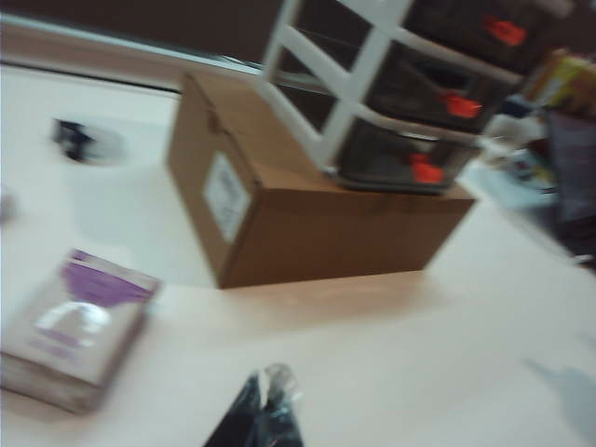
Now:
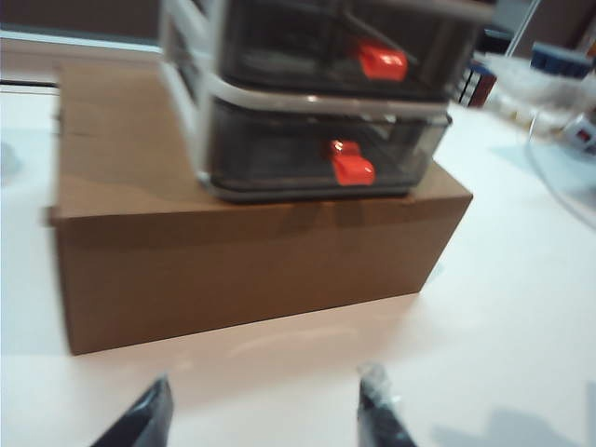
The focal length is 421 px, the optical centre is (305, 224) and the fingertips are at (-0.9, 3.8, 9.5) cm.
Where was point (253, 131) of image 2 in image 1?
[372, 142]
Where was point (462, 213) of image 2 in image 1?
[465, 211]
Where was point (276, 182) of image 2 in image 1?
[376, 177]
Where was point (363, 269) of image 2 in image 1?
[400, 246]
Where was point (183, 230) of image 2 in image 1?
[320, 204]
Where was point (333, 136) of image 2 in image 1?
[412, 149]
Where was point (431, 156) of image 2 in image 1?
[460, 169]
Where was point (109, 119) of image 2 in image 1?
[248, 122]
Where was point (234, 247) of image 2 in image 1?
[341, 220]
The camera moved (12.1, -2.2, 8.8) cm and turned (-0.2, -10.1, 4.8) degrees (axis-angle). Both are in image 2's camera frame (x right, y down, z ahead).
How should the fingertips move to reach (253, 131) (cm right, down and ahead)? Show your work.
Same point in image 1: (372, 142)
Lens distortion: small
With the camera's turn undone = (372, 142) rotated by (0.2, 10.1, -4.8) degrees = (443, 128)
Disparity in x = 443 - 253 = 190 px
Pixels from centre = 443 - 305 = 138 px
Depth = (focal length * move right - pixels from centre * move ahead) / disparity = (421 * 12.1 - 138 * 8.8) / 190 = (5094.1 - 1214.4) / 190 = 3879.7 / 190 = 20.4 cm
Right of the camera = (x - centre x) * depth / focal length = (253 - 305) * 20.4 / 421 = -2.5 cm
Down from the camera = (y - centre y) * depth / focal length = (131 - 224) * 20.4 / 421 = -4.5 cm
Offset = (right, down, depth) - fingertips = (-2.5, -4.5, 20.4) - (-0.9, 3.8, 9.5) = (-1.6, -8.3, 10.9) cm
Would closing now pinch that exact spot? no
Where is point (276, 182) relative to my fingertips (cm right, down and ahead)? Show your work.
Same point in image 1: (376, 177)
Lens distortion: small
With the camera's turn undone = (376, 177) rotated by (0.2, 10.1, -4.8) degrees = (451, 164)
Disparity in x = 451 - 276 = 175 px
Pixels from centre = 451 - 305 = 146 px
Depth = (focal length * move right - pixels from centre * move ahead) / disparity = (421 * 12.1 - 146 * 8.8) / 175 = (5094.1 - 1284.8) / 175 = 3809.3 / 175 = 21.8 cm
Right of the camera = (x - centre x) * depth / focal length = (276 - 305) * 21.8 / 421 = -1.5 cm
Down from the camera = (y - centre y) * depth / focal length = (182 - 224) * 21.8 / 421 = -2.2 cm
Offset = (right, down, depth) - fingertips = (-1.5, -2.2, 21.8) - (-0.9, 3.8, 9.5) = (-0.6, -6.0, 12.3) cm
Would closing now pinch that exact spot? no
